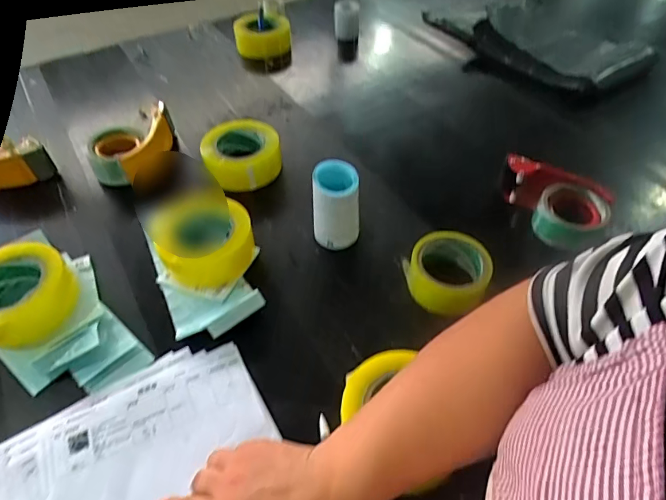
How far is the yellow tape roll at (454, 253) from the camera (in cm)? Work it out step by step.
Edges: (402, 270), (493, 270)
Physical size ~ 11.8 cm
Size in pixels = 493 - 402 = 91 px
Focal length ~ 450 px
Distance from the camera = focal length * physical size / size in pixels = 450 * 11.8 / 91 = 58.4 cm
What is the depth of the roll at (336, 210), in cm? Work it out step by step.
Edges: (335, 159), (336, 250)
Physical size ~ 12.7 cm
Size in pixels = sqrt((336 - 335)**2 + (250 - 159)**2) = 91 px
Distance from the camera = focal length * physical size / size in pixels = 450 * 12.7 / 91 = 62.8 cm
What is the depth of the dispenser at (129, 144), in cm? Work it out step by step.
Edges: (92, 171), (173, 127)
Physical size ~ 15.7 cm
Size in pixels = sqrt((173 - 92)**2 + (171 - 127)**2) = 92 px
Distance from the camera = focal length * physical size / size in pixels = 450 * 15.7 / 92 = 76.8 cm
